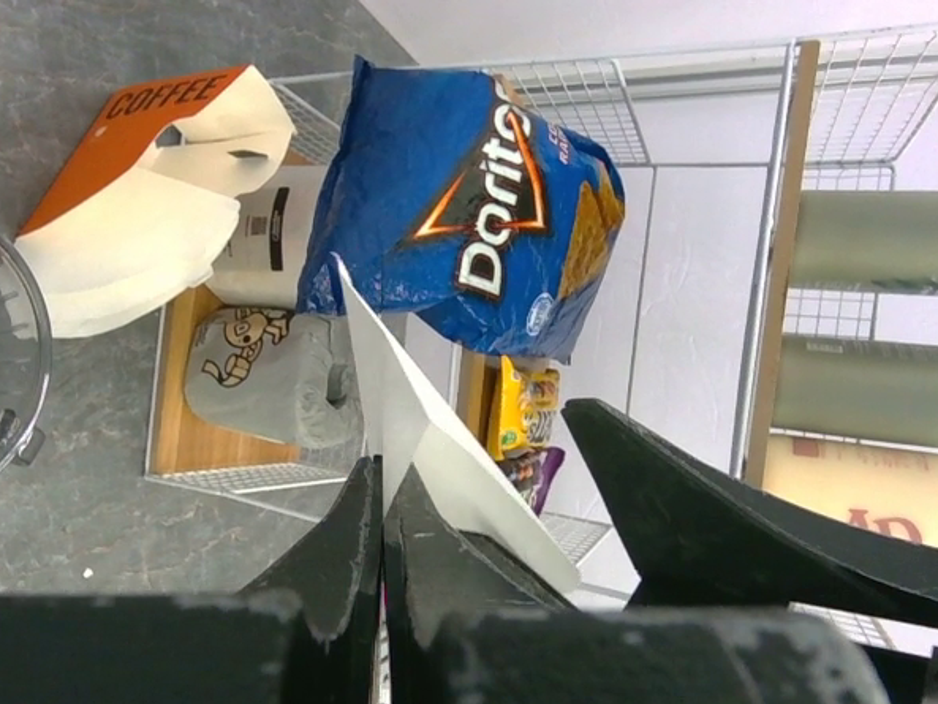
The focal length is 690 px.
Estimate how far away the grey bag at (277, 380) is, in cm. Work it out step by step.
Real size ≈ 9.6 cm
Edges: (267, 439), (289, 311)
Size in the image = √((289 − 267)² + (439 − 311)²) = 130 px
Distance from the camera = focal length × real size ÷ size in the image = 690 × 9.6 ÷ 130 = 51.0 cm
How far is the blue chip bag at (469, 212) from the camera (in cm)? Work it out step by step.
Real size ≈ 15.3 cm
Edges: (441, 332), (500, 83)
Size in the image = √((500 − 441)² + (332 − 83)²) = 256 px
Distance from the camera = focal length × real size ÷ size in the image = 690 × 15.3 ÷ 256 = 41.2 cm
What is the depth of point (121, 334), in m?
0.492
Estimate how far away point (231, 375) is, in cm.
50.9
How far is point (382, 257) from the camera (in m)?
0.380
